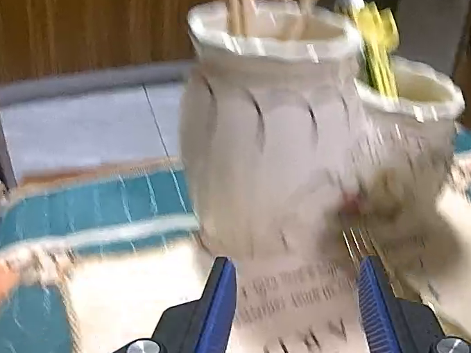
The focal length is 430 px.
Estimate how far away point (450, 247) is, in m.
0.28
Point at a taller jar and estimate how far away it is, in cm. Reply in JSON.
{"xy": [270, 114], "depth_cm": 18.0}
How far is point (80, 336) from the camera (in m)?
0.18
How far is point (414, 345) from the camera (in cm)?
8.2
